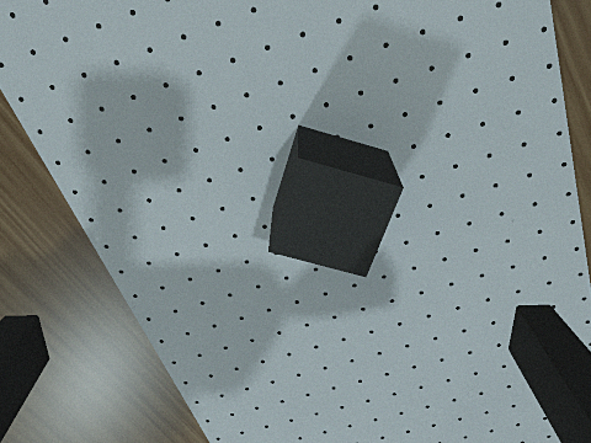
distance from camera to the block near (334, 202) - 7.5 in
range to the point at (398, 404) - 11.2 in
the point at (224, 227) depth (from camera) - 9.4 in
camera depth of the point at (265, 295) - 10.0 in
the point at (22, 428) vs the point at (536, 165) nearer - The point at (536, 165)
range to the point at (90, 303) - 10.2 in
